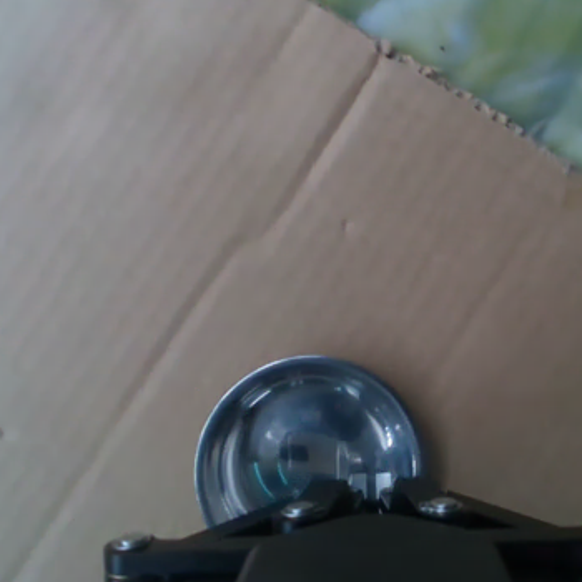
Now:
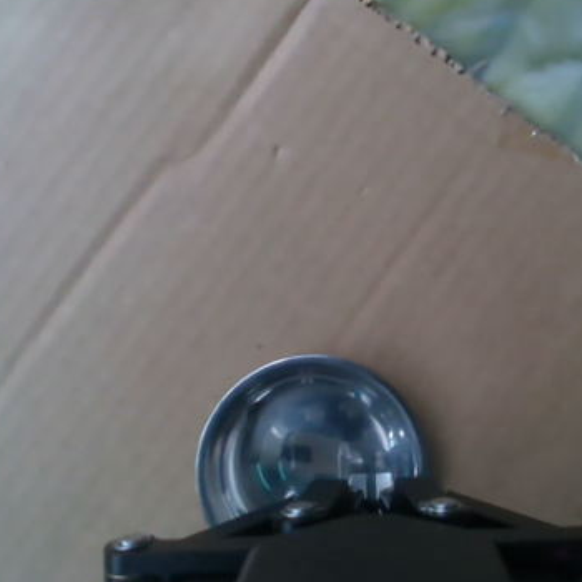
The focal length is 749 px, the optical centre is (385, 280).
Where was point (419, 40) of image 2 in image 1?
[480, 107]
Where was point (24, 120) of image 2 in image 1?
[97, 212]
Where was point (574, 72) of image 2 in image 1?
out of view
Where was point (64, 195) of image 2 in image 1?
[141, 282]
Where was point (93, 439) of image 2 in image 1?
[183, 519]
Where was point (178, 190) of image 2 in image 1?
[252, 270]
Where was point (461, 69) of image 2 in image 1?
[522, 131]
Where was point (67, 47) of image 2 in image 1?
[136, 137]
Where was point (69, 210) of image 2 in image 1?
[146, 297]
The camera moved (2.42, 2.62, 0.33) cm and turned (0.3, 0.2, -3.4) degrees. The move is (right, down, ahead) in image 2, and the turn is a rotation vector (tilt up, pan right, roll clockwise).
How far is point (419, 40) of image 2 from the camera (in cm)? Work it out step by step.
Same point in image 1: (480, 107)
Lens distortion: small
With the camera's turn undone = (480, 107) rotated by (-0.3, -0.2, 3.4) degrees = (487, 117)
Shift in y = 117 − 40 = 77 px
Pixels from centre = 117 − 280 = -163 px
Depth = (focal length × move down − pixels from centre × move ahead) / shift = (749 × 2.62 − (-163) × 0.33) / 77 = (1962.38 − (-53.79)) / 77 = 2016.17 / 77 = 26.2 cm
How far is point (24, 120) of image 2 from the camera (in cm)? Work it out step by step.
Same point in image 1: (97, 212)
Lens distortion: small
With the camera's turn undone = (97, 212) rotated by (-0.3, -0.2, 3.4) degrees = (99, 199)
Shift in y = 199 − 120 = 79 px
Pixels from centre = 199 − 280 = -81 px
Depth = (focal length × move down − pixels from centre × move ahead) / shift = (749 × 2.62 − (-81) × 0.33) / 79 = (1962.38 − (-26.73)) / 79 = 1989.11 / 79 = 25.2 cm
